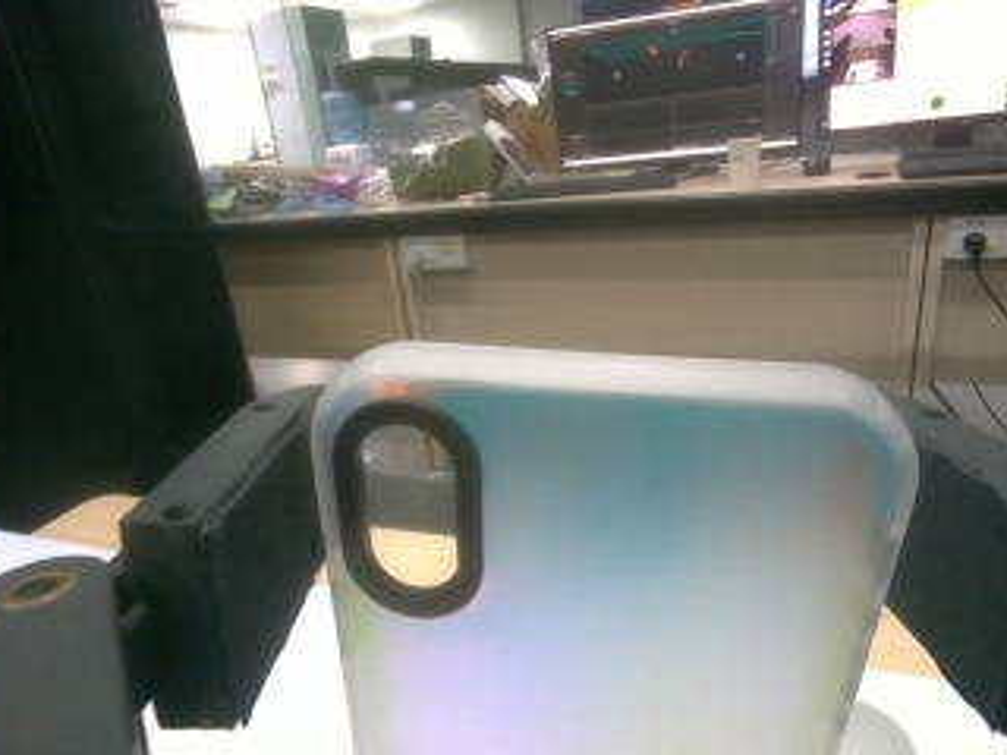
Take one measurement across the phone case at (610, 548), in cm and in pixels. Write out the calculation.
True span ≈ 6.8 cm
Opposite edges: (328, 548), (898, 548)
Span in the image = 898 − 328 = 570 px
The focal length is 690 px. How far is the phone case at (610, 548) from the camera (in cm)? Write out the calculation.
Depth = focal length × true span / span in the image = 690 × 6.8 / 570 = 8.2 cm
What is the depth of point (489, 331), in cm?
173.4
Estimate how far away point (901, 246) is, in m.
1.36
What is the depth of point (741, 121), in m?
1.67
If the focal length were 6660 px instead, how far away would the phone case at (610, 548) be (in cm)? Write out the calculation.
Depth = focal length × true span / span in the image = 6660 × 6.8 / 570 = 79.5 cm
